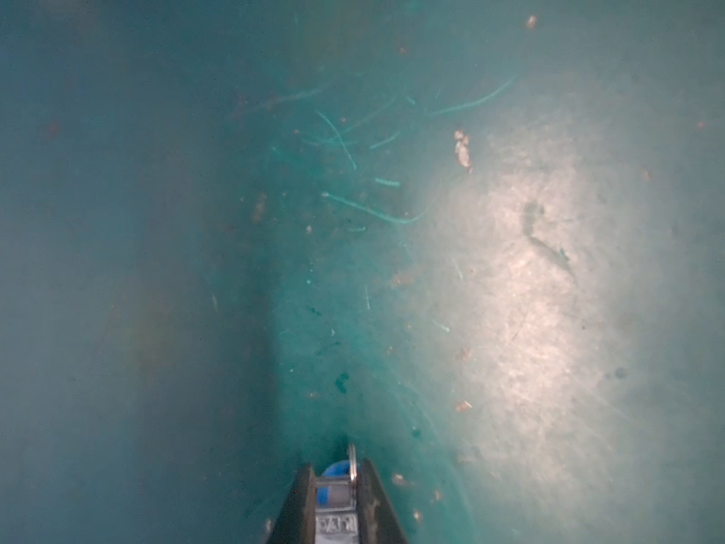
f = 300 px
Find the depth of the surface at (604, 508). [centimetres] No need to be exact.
I'd estimate 9 centimetres.
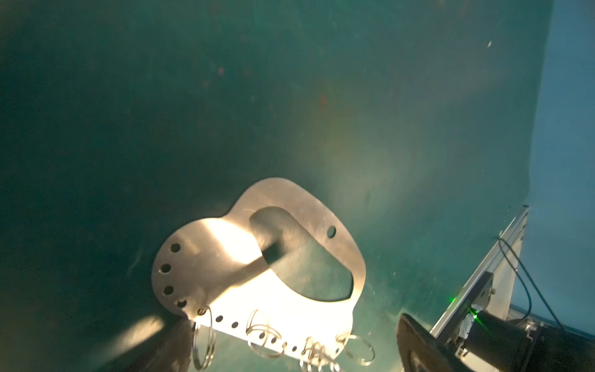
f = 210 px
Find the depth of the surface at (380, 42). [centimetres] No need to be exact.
I'd estimate 13 centimetres.
